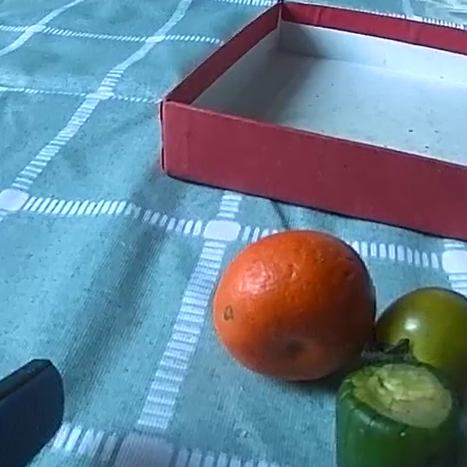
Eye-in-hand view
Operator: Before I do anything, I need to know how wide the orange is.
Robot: 4 centimeters
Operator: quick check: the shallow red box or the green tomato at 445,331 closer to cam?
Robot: the green tomato
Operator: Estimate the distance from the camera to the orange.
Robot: 16 centimeters
